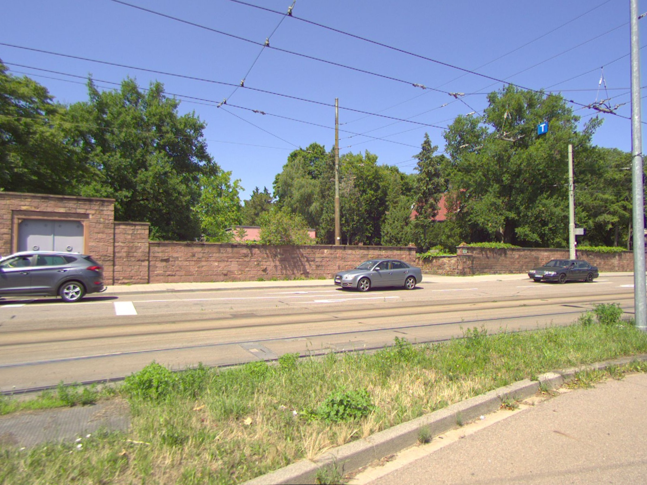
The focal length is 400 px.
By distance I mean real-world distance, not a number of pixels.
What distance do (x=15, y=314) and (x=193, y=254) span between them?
32.4 feet

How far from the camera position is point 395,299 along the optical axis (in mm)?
13876

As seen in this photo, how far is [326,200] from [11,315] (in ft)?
120

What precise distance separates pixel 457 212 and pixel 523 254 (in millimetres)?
17269

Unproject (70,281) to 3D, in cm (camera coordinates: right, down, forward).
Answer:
(-826, 122, 1279)

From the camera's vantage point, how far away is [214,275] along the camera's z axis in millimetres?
20369

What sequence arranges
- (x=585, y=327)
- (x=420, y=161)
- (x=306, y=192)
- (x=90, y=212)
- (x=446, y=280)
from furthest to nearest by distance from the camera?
(x=306, y=192), (x=420, y=161), (x=446, y=280), (x=90, y=212), (x=585, y=327)

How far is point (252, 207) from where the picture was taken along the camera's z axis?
237 ft

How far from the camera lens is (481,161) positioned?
44104 mm

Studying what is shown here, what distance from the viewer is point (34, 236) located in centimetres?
1698

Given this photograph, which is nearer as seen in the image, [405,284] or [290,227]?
[405,284]

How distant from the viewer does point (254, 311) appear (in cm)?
1096

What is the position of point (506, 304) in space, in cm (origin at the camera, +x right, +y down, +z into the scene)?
(566, 184, 1245)

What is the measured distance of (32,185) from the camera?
2192 centimetres

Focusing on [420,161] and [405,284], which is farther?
[420,161]

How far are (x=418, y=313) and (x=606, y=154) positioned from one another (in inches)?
2052

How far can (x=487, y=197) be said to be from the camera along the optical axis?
1593 inches

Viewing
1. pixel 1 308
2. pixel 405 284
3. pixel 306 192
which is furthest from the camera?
pixel 306 192

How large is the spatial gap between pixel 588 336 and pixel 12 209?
66.1 ft

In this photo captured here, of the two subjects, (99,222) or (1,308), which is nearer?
(1,308)

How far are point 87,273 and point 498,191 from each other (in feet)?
150

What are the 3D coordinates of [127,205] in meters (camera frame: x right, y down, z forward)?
(-16.22, -2.92, 32.59)

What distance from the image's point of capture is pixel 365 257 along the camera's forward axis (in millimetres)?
24610
